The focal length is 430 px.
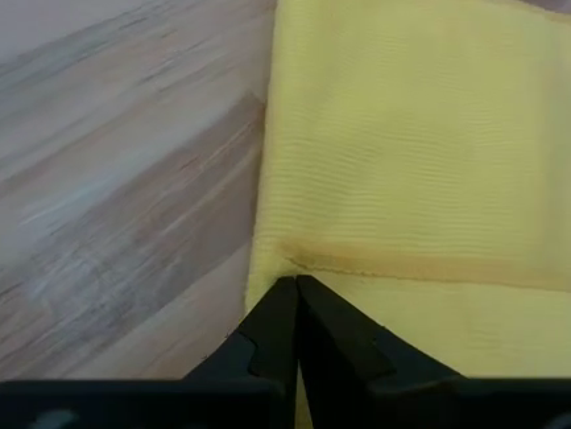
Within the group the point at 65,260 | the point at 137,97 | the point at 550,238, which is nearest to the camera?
the point at 65,260

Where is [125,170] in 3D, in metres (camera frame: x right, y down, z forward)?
(-0.047, -0.013, 0.121)

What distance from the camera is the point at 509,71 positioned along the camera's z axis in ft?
0.588

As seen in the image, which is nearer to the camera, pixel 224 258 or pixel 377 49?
pixel 224 258

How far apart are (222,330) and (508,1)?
0.610 ft

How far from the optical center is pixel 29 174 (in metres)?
0.112

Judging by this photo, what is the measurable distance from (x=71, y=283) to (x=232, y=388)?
3.48 inches

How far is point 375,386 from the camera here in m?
0.057

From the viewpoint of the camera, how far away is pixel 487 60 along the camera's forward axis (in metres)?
0.178

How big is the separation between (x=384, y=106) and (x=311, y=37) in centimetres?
3.6

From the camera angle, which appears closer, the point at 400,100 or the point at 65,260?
the point at 65,260

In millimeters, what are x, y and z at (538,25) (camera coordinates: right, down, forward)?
(109, -81, 193)

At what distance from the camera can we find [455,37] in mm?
177

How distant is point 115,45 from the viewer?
0.136 meters

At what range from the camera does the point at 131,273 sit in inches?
4.39

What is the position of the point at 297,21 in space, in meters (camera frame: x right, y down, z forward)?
(0.004, -0.069, 0.154)

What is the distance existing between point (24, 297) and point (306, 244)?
0.249 feet

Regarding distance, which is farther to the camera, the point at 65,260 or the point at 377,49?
the point at 377,49

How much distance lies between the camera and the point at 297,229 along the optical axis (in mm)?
125

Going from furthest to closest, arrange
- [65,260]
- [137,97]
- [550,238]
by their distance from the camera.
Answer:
[550,238] → [137,97] → [65,260]

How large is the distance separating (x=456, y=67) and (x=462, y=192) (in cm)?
5.4

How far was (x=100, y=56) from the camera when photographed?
5.22 inches

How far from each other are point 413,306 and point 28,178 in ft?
0.384
